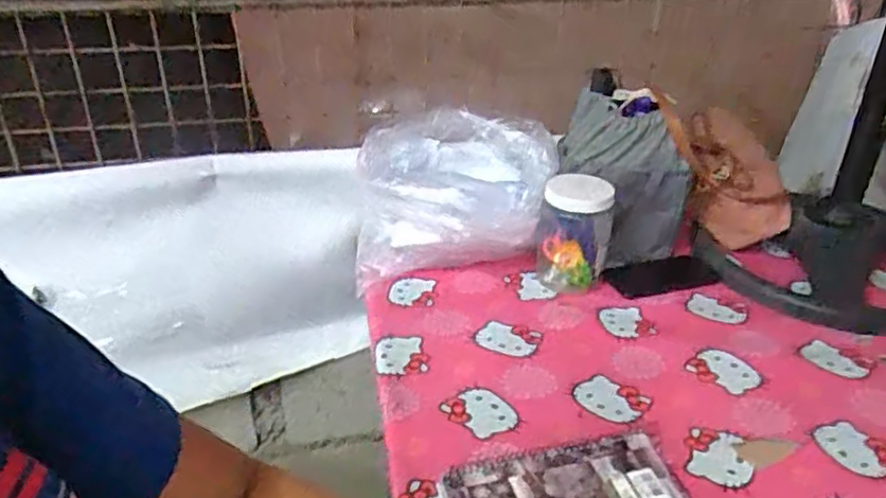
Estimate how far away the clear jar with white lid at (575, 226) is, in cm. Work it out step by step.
Opposite edges: (580, 173), (567, 291)
Real size: about 17.5 cm
Size in pixels = sqrt((580 - 567)^2 + (291 - 173)^2) = 119 px
Focal length: about 670 px
Distance from the camera = focal length * real size / size in pixels = 670 * 17.5 / 119 = 98.5 cm
